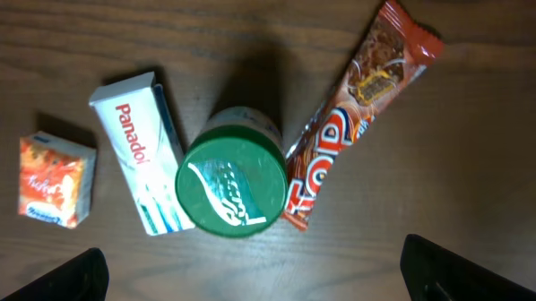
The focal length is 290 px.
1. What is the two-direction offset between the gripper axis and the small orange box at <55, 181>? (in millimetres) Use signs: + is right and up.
(-155, -41)
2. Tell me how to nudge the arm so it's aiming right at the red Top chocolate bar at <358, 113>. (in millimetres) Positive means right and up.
(77, 16)
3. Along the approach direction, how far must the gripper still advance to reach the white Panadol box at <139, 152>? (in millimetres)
134
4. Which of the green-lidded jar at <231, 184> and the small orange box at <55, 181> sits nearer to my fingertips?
green-lidded jar
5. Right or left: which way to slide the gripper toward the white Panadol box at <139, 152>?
left
